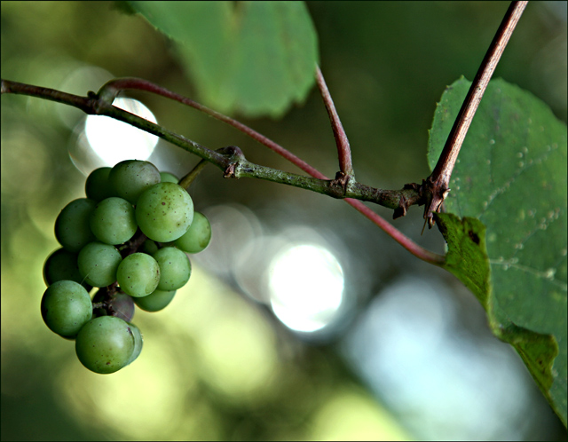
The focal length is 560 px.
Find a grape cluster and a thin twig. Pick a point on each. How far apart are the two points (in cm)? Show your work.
Grape cluster: at (119, 259), depth ≈ 11.2 cm
Thin twig: at (335, 128), depth ≈ 10.9 cm
Difference in the image plane ≈ 5.0 cm
Depth difference = 11.2 - 10.9 = 0.3 cm
Straight-line distance = sqrt(difference in the image plane^2 + depth difference^2) = sqrt(5.0^2 + 0.3^2) = 5.0 cm
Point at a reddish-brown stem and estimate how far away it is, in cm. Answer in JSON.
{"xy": [277, 148], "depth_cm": 11.7}
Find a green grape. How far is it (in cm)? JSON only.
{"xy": [105, 344], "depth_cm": 10.2}
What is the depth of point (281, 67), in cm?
8.3
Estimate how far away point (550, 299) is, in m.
0.142
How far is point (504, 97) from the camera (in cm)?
14.7
